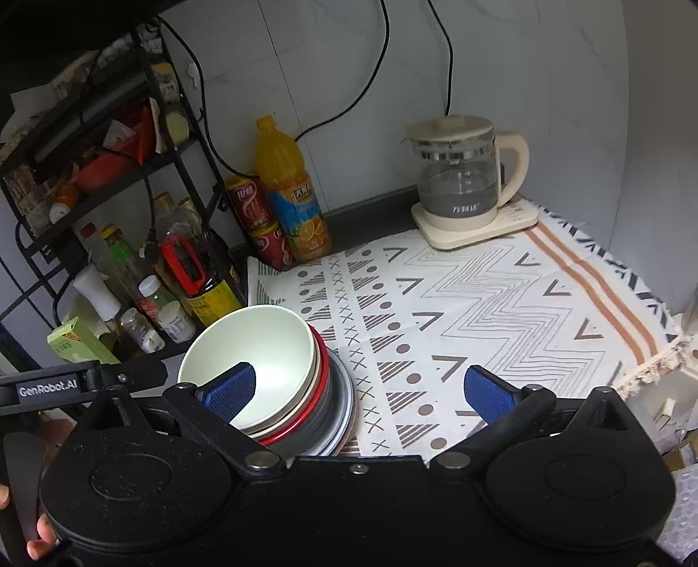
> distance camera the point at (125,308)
Around 509mm
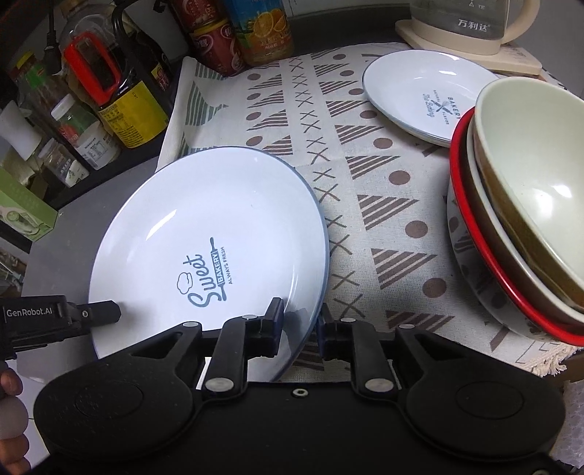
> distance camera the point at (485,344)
Around 151mm
